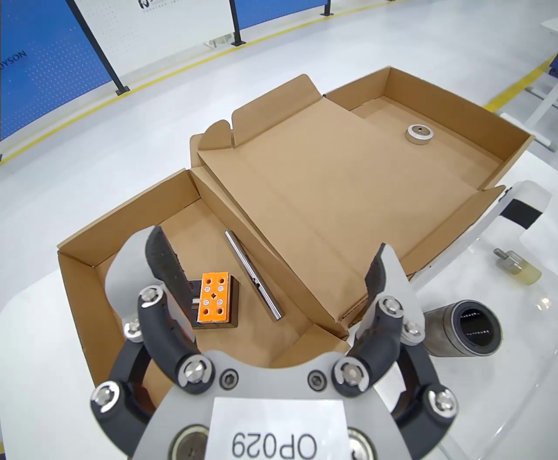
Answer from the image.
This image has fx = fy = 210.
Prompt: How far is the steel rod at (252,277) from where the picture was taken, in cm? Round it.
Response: I'd say 29 centimeters.

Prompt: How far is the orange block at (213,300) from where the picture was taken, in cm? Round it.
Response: 24 centimeters or so.

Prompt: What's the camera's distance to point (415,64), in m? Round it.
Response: Around 1.99 meters.

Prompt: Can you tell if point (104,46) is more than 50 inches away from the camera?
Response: yes

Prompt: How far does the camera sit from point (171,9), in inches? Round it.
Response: The camera is 78 inches from point (171,9).

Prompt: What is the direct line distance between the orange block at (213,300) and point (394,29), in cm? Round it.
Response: That's roughly 390 centimeters.

